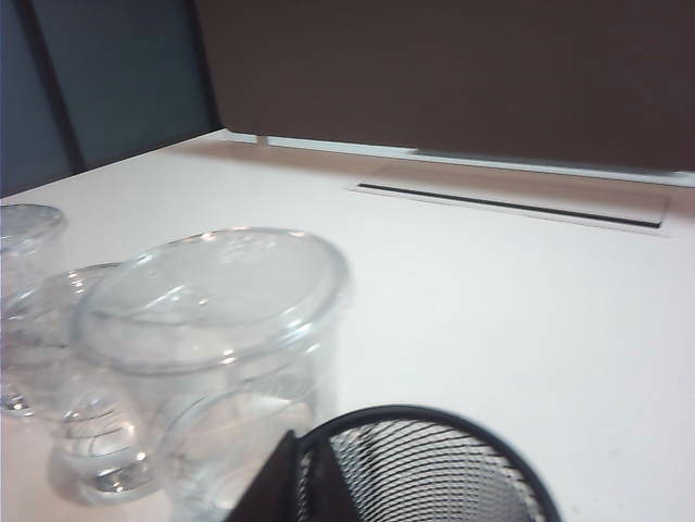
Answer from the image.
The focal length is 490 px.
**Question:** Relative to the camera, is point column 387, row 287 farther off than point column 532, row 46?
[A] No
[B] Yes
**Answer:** A

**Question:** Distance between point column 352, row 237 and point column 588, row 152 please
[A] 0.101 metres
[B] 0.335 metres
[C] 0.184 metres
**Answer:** B

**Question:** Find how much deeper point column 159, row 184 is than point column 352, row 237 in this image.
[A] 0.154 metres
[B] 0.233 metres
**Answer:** B

